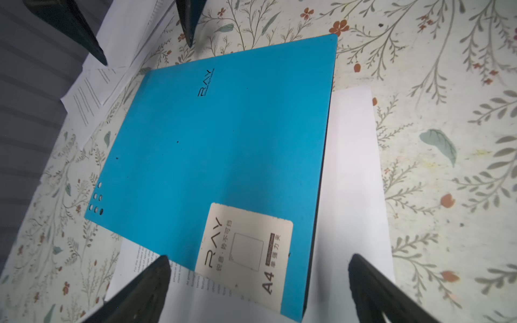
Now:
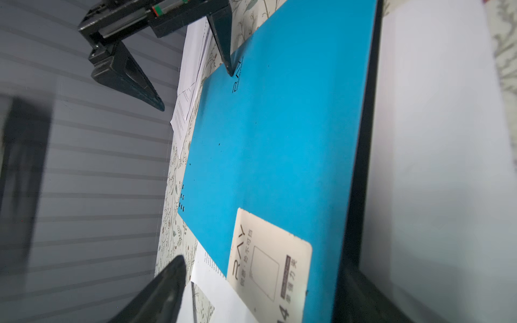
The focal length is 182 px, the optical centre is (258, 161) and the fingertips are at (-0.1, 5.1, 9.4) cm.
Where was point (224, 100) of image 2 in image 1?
[181, 99]
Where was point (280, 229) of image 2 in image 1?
[263, 215]
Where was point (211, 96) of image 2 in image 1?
[158, 90]
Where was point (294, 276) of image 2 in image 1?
[278, 246]
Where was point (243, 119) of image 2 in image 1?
[211, 122]
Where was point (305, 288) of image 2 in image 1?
[288, 252]
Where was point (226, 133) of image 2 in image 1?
[186, 131]
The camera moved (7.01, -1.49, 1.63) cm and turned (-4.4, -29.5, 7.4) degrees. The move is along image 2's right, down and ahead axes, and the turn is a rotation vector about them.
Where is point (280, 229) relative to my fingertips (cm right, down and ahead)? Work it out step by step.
Same point in image 1: (263, 215)
Lens distortion: small
Without the rotation = (263, 215) rotated by (4.4, 29.5, -7.4) degrees = (374, 200)
Parallax in x = 374 - 280 = 94 px
Pixels from centre = 374 - 258 = 116 px
Depth = (focal length × move right - pixels from centre × move ahead) / parallax = (182 × 7.01 - 116 × 1.63) / 94 = (1275.82 - 189.08) / 94 = 1086.74 / 94 = 11.6 cm
Right of the camera ≈ 1.4 cm
Down from the camera ≈ 4.1 cm
From the fingertips = (right, down, depth) - fingertips = (1.4, 4.1, 11.6) - (-0.1, 5.1, 9.4) = (1.5, -1.0, 2.2) cm
Between the fingers? no
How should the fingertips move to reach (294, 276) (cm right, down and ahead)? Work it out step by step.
Same point in image 1: (278, 246)
Lens distortion: small
Without the rotation = (278, 246) rotated by (4.4, 29.5, -7.4) degrees = (399, 236)
Parallax in x = 399 - 294 = 105 px
Pixels from centre = 399 - 258 = 141 px
Depth = (focal length × move right - pixels from centre × move ahead) / parallax = (182 × 7.01 - 141 × 1.63) / 105 = (1275.82 - 229.83) / 105 = 1045.99 / 105 = 10.0 cm
Right of the camera ≈ 2.0 cm
Down from the camera ≈ 5.9 cm
From the fingertips = (right, down, depth) - fingertips = (2.0, 5.9, 10.0) - (-0.1, 5.1, 9.4) = (2.1, 0.8, 0.6) cm
Between the fingers? maybe
